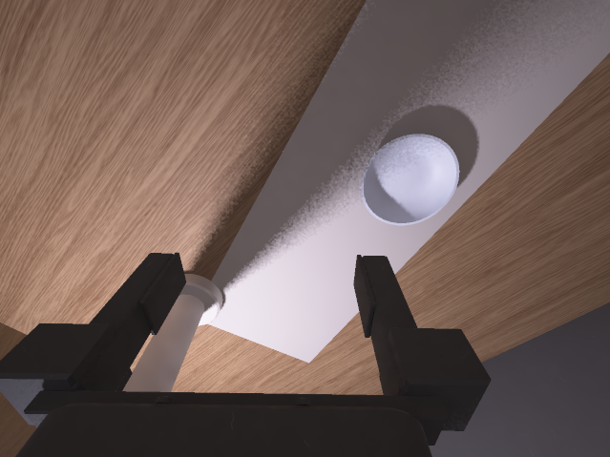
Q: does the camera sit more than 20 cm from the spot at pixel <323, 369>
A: yes
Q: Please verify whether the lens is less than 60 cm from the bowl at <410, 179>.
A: yes
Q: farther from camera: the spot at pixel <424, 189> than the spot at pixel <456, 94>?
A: yes
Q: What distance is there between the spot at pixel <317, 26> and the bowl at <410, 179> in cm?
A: 18.6 cm
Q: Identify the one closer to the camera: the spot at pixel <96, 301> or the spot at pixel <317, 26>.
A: the spot at pixel <317, 26>
